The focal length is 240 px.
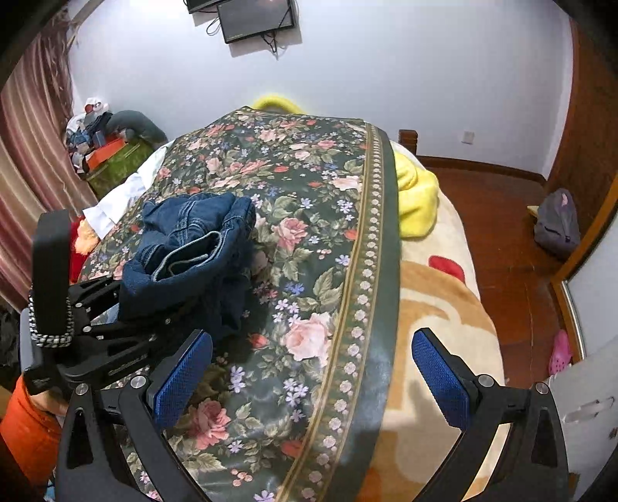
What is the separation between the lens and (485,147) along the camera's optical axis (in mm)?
1213

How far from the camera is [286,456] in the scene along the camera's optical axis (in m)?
0.161

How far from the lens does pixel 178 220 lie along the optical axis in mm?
241

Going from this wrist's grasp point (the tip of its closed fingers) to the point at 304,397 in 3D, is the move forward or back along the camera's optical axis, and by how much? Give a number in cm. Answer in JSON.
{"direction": "forward", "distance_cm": 7.4}

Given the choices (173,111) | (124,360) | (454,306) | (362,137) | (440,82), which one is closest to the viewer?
(124,360)

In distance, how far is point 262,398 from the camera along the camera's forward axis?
0.203 meters

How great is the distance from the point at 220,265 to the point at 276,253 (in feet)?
0.441

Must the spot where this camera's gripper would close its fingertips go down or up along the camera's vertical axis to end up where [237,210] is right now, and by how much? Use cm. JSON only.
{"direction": "up", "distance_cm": 9.7}

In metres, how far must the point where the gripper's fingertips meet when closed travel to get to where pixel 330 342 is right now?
0.117

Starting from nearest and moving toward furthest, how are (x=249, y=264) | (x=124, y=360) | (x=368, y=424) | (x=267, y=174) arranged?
(x=124, y=360)
(x=368, y=424)
(x=249, y=264)
(x=267, y=174)

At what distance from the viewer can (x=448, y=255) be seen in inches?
14.72

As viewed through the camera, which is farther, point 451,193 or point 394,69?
point 451,193

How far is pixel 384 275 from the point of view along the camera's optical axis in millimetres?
272

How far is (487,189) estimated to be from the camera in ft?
3.986

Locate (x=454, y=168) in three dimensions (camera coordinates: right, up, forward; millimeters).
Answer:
(1020, 656, 1380)

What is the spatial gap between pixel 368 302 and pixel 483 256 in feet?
3.367

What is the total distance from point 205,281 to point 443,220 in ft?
1.443

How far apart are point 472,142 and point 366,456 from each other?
5.924 ft

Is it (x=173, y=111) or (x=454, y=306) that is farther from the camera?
(x=173, y=111)

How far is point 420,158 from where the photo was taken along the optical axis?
55.18 inches

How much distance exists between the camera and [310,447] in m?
0.166

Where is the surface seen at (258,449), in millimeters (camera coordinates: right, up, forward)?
(-49, -176, 166)

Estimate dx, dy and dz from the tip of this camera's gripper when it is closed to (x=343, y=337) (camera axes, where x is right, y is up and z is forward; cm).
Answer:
(3.1, -4.2, 10.4)

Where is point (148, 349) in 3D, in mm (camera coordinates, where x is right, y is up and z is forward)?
(-117, -64, 133)

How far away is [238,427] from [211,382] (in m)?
0.059

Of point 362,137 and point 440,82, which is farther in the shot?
point 440,82

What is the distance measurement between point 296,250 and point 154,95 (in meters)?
1.780
